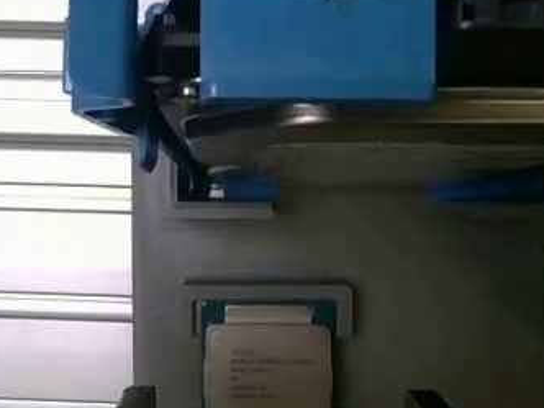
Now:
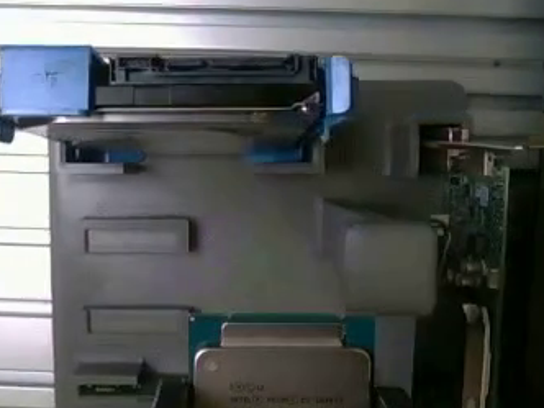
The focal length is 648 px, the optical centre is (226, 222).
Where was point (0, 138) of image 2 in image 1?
[144, 159]
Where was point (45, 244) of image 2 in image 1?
[122, 320]
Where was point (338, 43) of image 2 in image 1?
out of view
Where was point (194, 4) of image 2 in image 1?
out of view
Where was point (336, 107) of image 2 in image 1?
out of view
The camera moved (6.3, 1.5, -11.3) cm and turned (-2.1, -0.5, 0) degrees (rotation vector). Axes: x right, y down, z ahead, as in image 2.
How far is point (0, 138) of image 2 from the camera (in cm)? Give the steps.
Same point in image 1: (144, 159)
Lens distortion: small
Corrected for the turn = (144, 159) rotated by (2.1, 0.5, 0) degrees = (149, 135)
Shift in x = 149 - 0 = 149 px
Pixels from centre = 149 - 226 = -77 px
Depth = (focal length * move right - pixels from centre * move ahead) / shift = (648 * 6.3 - (-77) * (-11.3)) / 149 = (4082.4 - 870.1) / 149 = 3212.3 / 149 = 21.6 cm
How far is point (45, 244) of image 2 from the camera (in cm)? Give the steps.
Same point in image 1: (122, 320)
Lens distortion: small
Corrected for the turn = (122, 320) rotated by (2.1, 0.5, 0) degrees = (128, 296)
Shift in x = 128 - 45 = 83 px
Pixels from centre = 128 - 226 = -98 px
Depth = (focal length * move right - pixels from centre * move ahead) / shift = (648 * 6.3 - (-98) * (-11.3)) / 83 = (4082.4 - 1107.4) / 83 = 2975 / 83 = 35.8 cm
